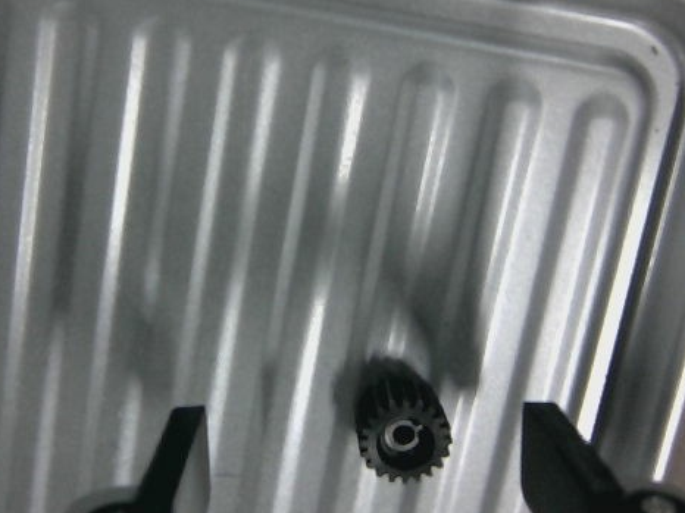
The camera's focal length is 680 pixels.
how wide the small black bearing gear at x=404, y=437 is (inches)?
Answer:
Something like 0.8 inches.
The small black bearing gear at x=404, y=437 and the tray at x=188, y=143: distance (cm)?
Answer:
approx 8.3 centimetres
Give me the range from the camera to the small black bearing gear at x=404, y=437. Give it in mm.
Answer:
It's about 156 millimetres away.
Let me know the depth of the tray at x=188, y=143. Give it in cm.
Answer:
Roughly 15.4 centimetres.
